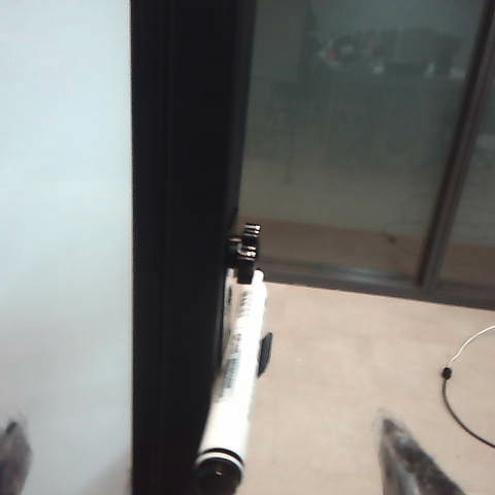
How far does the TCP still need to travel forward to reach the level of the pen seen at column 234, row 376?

Approx. 6.4 cm

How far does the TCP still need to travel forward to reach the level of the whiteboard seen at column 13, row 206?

Approx. 9.6 cm

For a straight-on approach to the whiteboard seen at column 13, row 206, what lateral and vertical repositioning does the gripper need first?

8.1 cm left, then 0.1 cm up

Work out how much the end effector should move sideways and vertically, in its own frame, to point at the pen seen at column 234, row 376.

0.4 cm right, then 5.4 cm down

